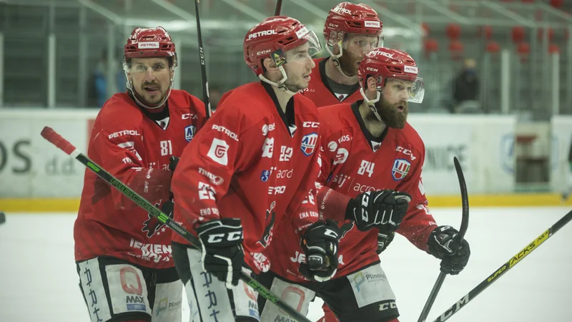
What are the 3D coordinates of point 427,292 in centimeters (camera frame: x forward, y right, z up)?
(991, 93, -86)

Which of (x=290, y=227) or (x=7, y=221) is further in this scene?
(x=7, y=221)

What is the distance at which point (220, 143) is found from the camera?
15.3 feet

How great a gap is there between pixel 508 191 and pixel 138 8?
5.49m

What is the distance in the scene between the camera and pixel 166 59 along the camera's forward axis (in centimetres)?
604

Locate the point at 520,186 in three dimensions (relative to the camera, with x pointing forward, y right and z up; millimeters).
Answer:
(19875, 3088, -334)

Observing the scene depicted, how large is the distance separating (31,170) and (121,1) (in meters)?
2.35

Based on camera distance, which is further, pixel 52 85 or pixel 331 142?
pixel 52 85

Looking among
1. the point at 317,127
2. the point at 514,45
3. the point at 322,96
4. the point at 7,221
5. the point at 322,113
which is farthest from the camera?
the point at 514,45

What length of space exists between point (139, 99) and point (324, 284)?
110cm

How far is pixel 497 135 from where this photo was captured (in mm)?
19609

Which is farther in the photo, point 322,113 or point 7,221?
point 7,221

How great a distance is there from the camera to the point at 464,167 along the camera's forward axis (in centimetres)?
1925

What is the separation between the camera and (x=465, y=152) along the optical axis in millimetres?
19312

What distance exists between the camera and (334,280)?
6.24 metres

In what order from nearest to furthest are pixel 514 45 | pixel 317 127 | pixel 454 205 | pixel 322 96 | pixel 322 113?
pixel 317 127, pixel 322 113, pixel 322 96, pixel 454 205, pixel 514 45

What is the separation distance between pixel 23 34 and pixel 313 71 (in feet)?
30.9

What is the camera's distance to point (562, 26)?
2141cm

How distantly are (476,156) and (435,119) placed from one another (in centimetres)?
78

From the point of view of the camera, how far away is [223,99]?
16.6ft

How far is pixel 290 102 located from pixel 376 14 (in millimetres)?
2334

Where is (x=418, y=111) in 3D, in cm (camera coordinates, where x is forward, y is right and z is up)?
(1911, 168, 63)

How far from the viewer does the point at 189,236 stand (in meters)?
4.71
